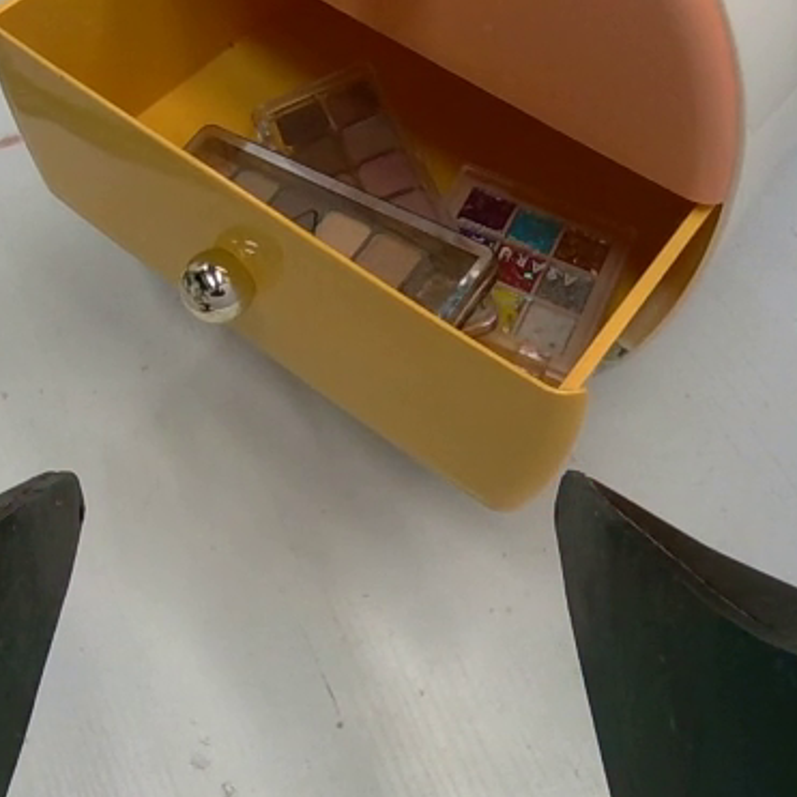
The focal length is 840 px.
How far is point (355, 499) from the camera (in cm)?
37.2
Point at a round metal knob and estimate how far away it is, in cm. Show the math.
Location: (215, 284)
Opposite edges: (191, 262), (241, 312)
Size in pixels = √((241 − 191)² + (312 − 262)²) = 71 px
Real size ≈ 2.1 cm
Distance from the camera = focal length × real size ÷ size in pixels = 840 × 2.1 ÷ 71 = 24.8 cm
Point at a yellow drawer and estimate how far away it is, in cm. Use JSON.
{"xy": [153, 37], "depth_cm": 32.1}
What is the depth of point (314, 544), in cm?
36.2
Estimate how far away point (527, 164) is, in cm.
32.0
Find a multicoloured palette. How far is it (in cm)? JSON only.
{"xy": [559, 267], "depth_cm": 30.3}
